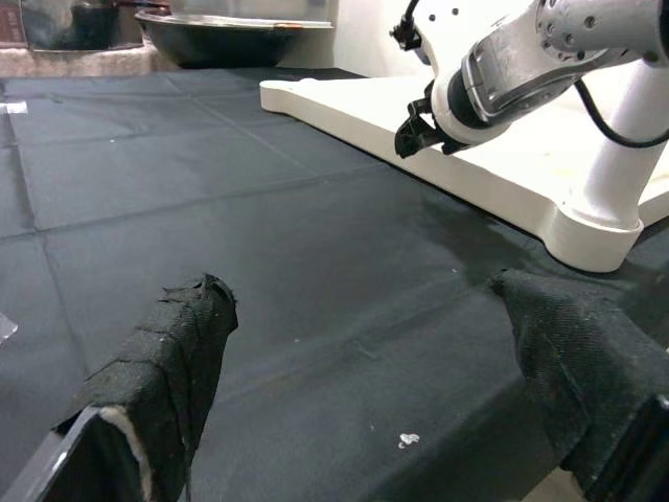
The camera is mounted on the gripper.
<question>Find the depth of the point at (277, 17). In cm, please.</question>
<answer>91.6 centimetres</answer>
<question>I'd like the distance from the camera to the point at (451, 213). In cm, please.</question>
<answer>40.3 centimetres</answer>
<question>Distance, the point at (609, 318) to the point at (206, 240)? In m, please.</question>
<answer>0.290 metres</answer>
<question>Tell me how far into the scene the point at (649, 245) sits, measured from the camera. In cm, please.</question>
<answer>38.2 centimetres</answer>
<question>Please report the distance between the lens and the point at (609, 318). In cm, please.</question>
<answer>7.5 centimetres</answer>
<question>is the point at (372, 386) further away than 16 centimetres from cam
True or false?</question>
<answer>true</answer>
